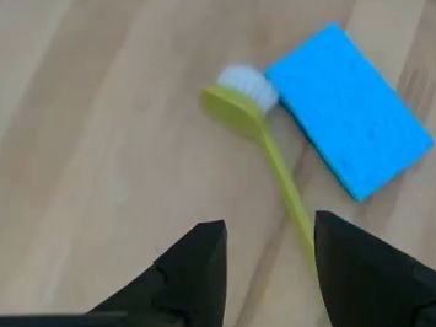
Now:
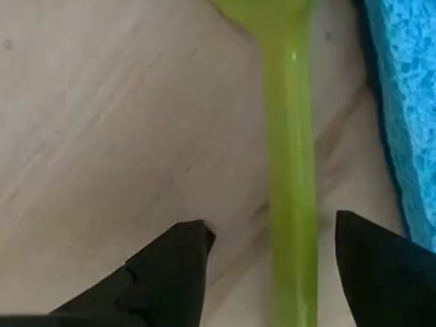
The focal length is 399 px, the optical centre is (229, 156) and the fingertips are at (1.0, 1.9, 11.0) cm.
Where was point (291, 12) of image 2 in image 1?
[260, 125]
